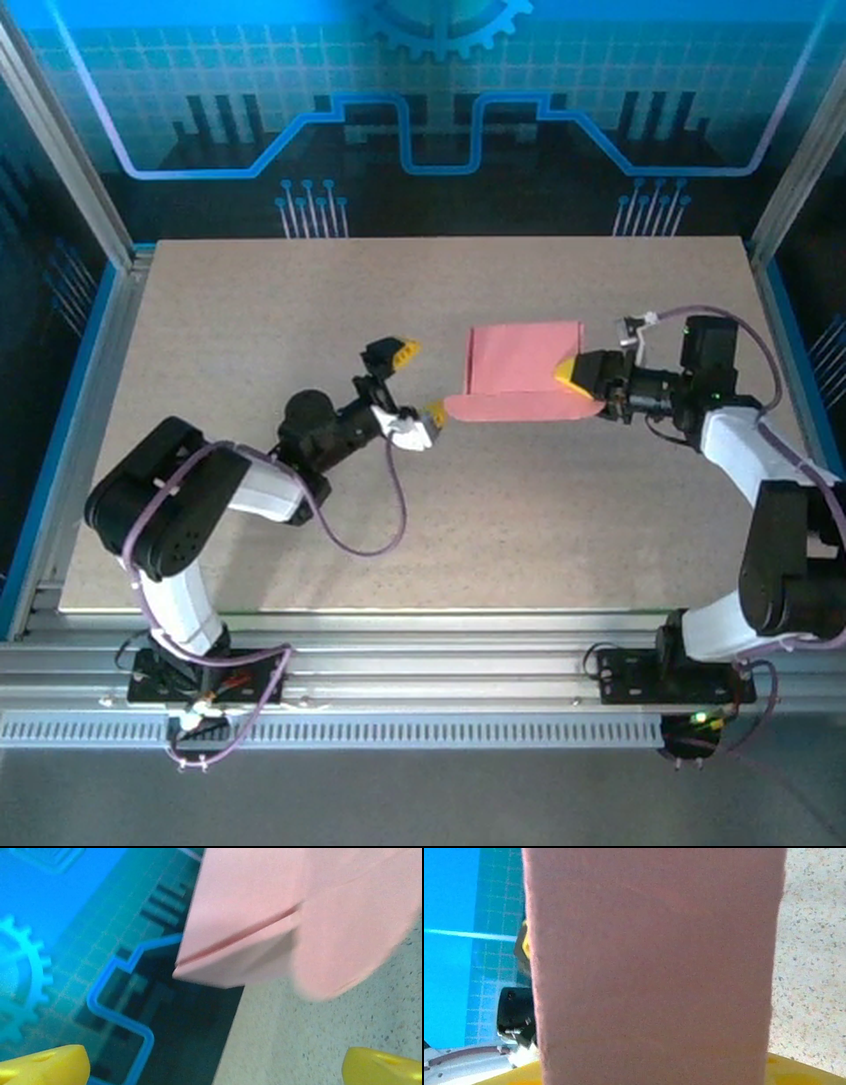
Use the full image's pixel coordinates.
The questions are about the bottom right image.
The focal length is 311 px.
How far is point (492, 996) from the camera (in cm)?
78.6
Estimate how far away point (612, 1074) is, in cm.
5.6
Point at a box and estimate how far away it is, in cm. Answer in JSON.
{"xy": [654, 934], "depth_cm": 5.3}
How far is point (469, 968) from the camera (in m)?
0.761
